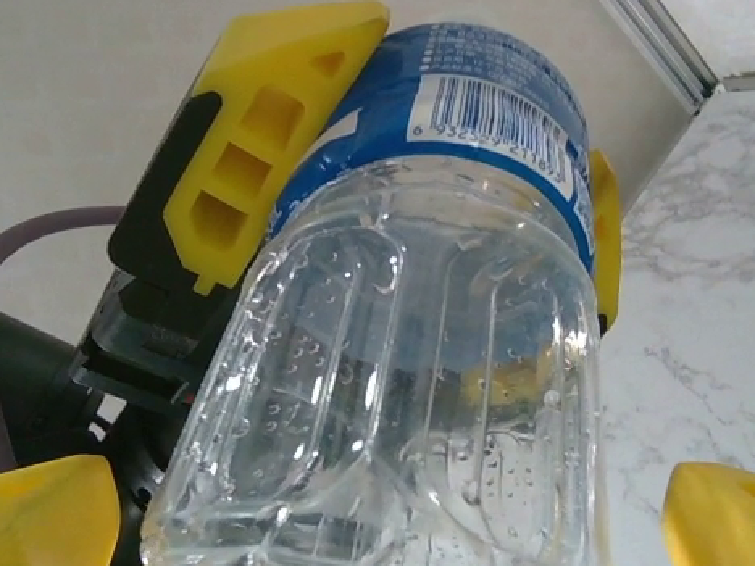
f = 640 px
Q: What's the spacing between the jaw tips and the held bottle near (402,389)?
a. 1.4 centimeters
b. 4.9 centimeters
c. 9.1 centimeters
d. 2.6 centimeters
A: d
